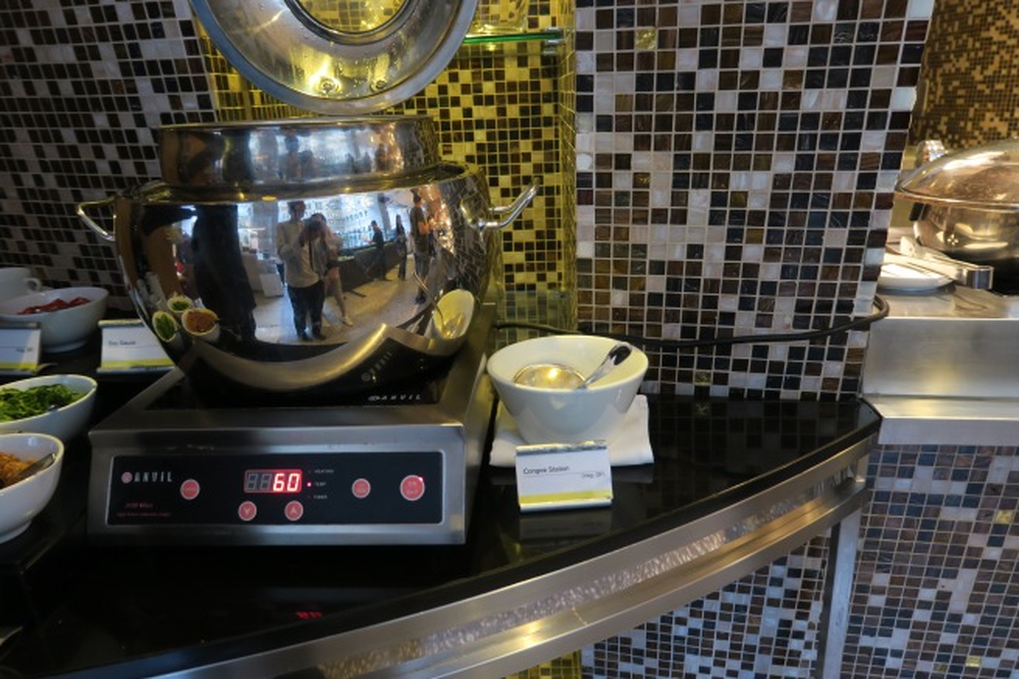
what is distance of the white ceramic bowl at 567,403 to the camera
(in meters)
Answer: 0.793 m or so.
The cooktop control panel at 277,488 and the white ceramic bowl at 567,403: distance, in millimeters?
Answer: Somewhere around 281 mm.
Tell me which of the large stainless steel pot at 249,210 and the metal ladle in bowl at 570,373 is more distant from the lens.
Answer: The farther one is the metal ladle in bowl.
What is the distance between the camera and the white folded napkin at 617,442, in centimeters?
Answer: About 88.0 cm.
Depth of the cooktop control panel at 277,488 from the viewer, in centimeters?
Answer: The depth is 74.5 cm.
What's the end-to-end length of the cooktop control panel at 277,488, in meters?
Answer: Around 0.301 m, longest side.
